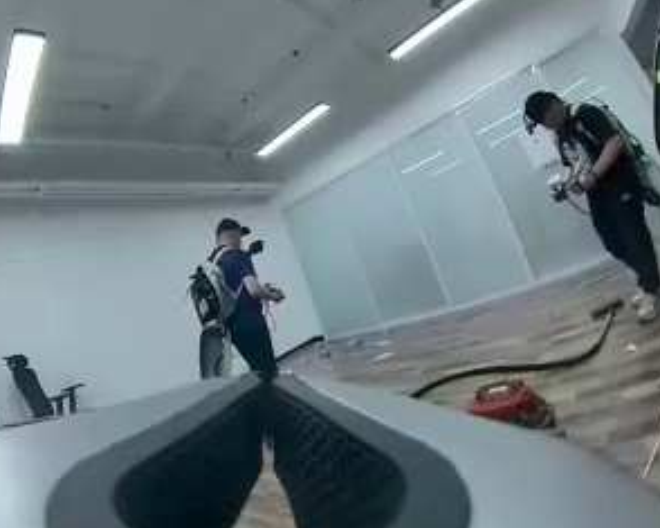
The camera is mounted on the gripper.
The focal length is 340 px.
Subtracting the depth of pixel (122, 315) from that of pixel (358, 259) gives 1.86m.
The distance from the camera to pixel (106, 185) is 3.33m.
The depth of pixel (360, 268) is 5.52m.
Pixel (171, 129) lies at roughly 4.53m from the camera.
